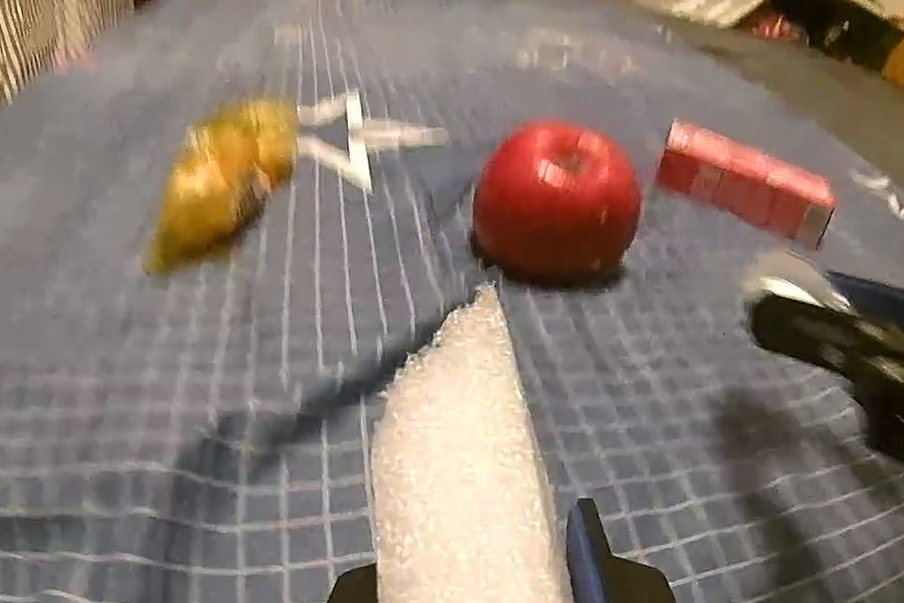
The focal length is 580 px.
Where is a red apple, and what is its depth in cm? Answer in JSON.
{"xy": [557, 194], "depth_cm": 25.1}
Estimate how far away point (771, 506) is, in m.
0.195
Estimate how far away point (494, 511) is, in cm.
9.0
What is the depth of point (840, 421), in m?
0.239
